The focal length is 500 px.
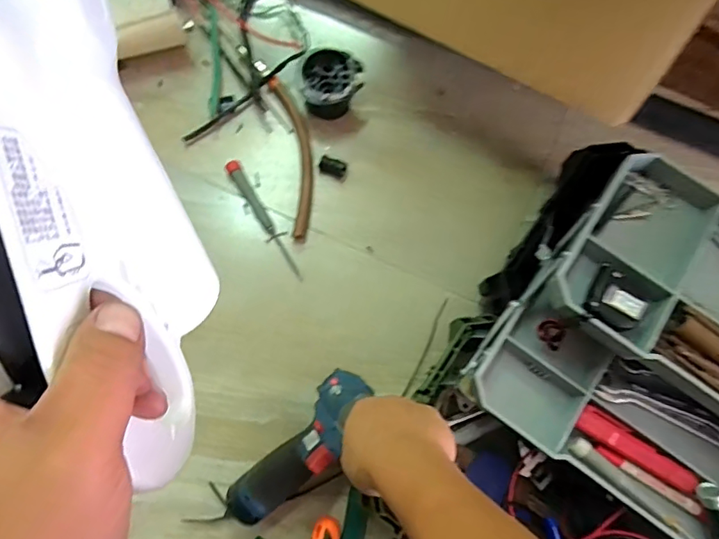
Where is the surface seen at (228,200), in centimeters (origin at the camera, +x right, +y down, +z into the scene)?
(-16.8, -8.9, 63.5)

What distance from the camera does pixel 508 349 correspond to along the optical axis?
488 mm

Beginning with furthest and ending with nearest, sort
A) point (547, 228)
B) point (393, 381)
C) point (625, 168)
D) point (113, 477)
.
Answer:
point (393, 381), point (547, 228), point (625, 168), point (113, 477)

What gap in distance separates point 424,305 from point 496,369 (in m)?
0.149

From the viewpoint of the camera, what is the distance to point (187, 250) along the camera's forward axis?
25.4cm

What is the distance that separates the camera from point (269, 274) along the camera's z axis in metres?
0.621

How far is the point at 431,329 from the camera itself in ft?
1.975

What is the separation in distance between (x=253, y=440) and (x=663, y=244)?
475mm

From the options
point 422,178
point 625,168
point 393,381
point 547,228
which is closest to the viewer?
point 625,168

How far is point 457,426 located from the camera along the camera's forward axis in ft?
1.901

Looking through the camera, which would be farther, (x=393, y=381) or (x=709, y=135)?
(x=709, y=135)

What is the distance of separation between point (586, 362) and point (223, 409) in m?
0.393

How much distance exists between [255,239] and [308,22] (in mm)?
318

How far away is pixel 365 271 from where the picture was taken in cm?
62.8

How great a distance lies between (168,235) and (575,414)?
38.7 cm

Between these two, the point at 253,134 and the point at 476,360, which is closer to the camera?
the point at 476,360

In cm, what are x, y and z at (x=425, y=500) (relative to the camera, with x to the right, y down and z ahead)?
(3.8, 13.4, 29.3)

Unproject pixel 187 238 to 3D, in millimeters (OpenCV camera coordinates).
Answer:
(-88, -16, 253)

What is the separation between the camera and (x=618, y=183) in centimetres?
46.8

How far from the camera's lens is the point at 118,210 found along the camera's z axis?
20.7cm

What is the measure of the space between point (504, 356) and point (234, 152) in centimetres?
42.2

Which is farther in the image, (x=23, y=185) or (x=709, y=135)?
(x=709, y=135)

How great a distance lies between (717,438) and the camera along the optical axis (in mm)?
485
